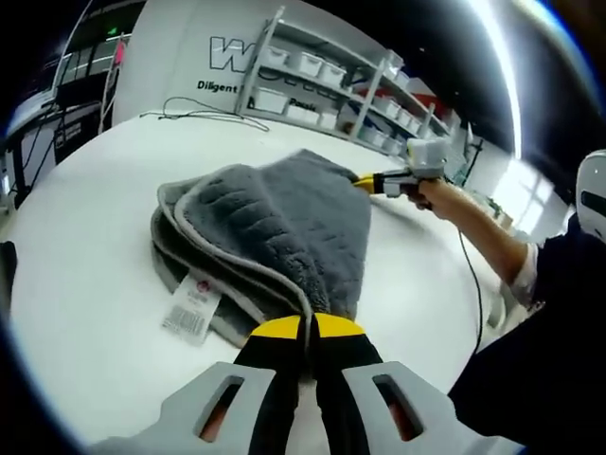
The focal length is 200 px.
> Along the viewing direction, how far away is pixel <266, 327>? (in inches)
It's about 3.5 inches away.
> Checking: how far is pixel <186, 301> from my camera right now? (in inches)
Depth: 4.3 inches.
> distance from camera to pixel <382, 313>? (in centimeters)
Pixel <382, 313> sits about 15.8 centimeters away.
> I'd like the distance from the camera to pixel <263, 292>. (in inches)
It's 4.7 inches away.
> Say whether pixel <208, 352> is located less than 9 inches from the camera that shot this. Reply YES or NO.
YES
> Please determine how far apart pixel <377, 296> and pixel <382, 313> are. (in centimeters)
Approximately 2.0 centimeters.
